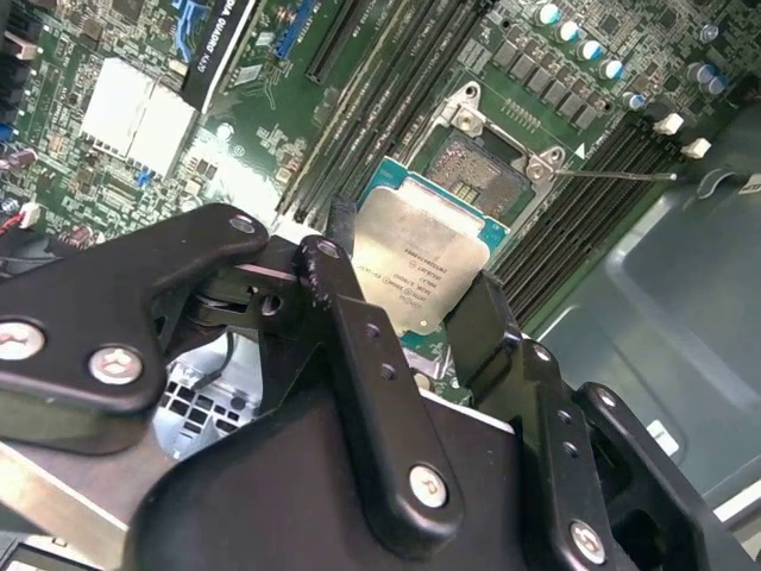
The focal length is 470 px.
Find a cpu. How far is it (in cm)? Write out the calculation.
Position in the image: (431, 255)
Edges: (355, 220), (466, 288)
Apparent span = √((466 - 355)² + (288 - 220)²) = 130 px
Actual span ≈ 4.1 cm
Depth = focal length · actual span / apparent span = 470 · 4.1 / 130 = 14.8 cm
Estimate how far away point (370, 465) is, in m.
0.062
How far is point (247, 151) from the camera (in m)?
0.244
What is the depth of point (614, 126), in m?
0.239
